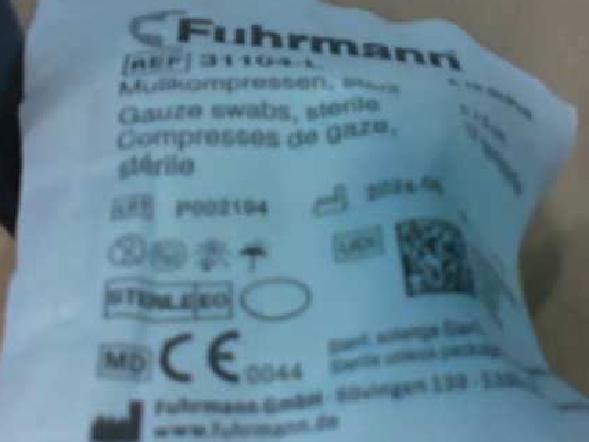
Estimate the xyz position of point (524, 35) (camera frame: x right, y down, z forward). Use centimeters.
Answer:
(4.0, -3.2, 14.9)

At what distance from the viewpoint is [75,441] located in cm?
7.7

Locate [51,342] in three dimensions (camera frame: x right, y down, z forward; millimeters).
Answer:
(-23, 12, 84)

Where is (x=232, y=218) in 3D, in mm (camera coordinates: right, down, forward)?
(-7, 0, 92)

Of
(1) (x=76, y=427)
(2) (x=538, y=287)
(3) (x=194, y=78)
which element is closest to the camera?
(1) (x=76, y=427)

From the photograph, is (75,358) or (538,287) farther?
(538,287)

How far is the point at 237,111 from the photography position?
9.9cm

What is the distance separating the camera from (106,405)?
0.079 meters

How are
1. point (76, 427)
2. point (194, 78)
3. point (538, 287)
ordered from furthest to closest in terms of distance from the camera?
point (538, 287) → point (194, 78) → point (76, 427)

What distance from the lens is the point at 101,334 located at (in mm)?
84

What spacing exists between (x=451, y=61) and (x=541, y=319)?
0.129ft

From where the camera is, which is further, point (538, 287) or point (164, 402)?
point (538, 287)

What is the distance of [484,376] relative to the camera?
0.080 meters

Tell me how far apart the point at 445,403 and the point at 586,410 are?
0.018m

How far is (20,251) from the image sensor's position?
0.093m

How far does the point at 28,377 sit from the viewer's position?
0.270 feet

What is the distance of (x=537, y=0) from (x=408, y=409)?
0.326 ft

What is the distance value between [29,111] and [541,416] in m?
0.067

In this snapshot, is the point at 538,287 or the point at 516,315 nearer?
the point at 516,315

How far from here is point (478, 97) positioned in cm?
10.8

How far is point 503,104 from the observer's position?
110 millimetres
